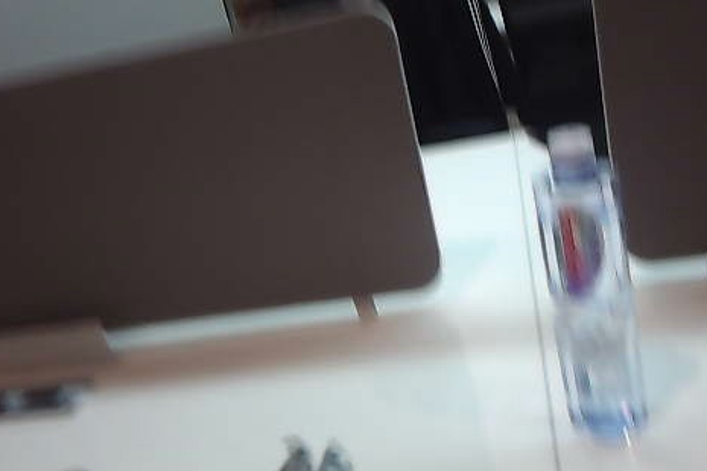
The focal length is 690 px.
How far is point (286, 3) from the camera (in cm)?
302.0
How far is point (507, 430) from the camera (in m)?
0.584
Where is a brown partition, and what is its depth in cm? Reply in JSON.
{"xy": [163, 180], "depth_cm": 79.6}
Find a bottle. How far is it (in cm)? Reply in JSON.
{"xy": [590, 287], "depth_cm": 51.6}
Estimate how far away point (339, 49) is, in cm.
71.2
